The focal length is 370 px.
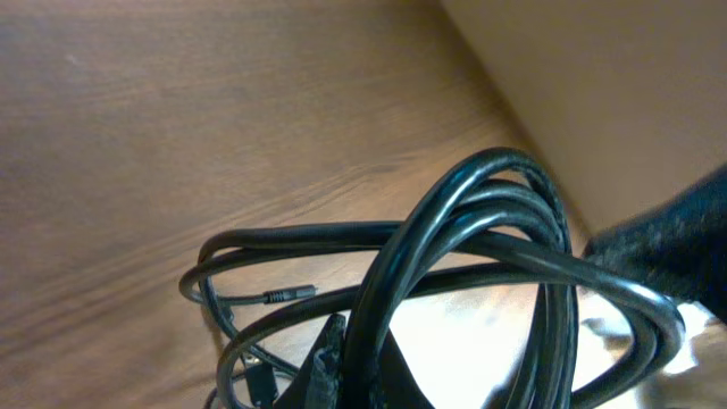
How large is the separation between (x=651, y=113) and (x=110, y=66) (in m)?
0.802

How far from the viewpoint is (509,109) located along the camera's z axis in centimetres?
78.4

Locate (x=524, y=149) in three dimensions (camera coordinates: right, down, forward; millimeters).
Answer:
(325, -114, 749)

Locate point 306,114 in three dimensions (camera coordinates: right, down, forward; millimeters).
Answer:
(-73, -115, 465)

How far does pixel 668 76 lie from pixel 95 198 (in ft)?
2.680

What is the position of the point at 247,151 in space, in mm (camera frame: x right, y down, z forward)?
(-126, -58, 397)

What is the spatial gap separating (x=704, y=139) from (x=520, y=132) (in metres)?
0.293

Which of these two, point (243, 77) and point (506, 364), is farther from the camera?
point (506, 364)

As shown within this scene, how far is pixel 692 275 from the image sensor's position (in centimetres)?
15.7

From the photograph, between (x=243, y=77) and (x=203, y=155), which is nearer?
(x=203, y=155)

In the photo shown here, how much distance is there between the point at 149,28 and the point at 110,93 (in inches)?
3.84

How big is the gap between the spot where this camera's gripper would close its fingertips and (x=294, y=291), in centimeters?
27.9

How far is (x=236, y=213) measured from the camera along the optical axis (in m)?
0.366

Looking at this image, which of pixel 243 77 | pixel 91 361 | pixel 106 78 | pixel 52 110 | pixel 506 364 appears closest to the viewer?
pixel 91 361

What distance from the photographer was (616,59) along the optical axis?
64.5cm

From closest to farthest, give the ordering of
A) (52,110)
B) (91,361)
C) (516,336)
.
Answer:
(91,361)
(52,110)
(516,336)

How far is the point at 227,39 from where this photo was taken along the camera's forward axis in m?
0.443

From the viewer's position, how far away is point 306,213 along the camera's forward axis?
0.409 metres

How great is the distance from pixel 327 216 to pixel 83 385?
10.02 inches

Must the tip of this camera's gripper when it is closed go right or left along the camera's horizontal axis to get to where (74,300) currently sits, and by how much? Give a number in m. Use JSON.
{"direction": "left", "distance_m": 0.214}

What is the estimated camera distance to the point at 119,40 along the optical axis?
36.8cm

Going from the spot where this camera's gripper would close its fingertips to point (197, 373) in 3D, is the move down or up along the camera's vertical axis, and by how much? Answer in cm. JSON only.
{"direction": "down", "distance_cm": 10.1}

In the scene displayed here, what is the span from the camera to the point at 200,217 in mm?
344

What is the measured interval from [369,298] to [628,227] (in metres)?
0.128

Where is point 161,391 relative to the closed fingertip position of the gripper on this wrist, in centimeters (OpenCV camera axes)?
(-15.3, 10.8, 18.3)

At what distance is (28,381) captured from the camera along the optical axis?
24.2 centimetres

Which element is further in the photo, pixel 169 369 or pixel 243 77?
pixel 243 77
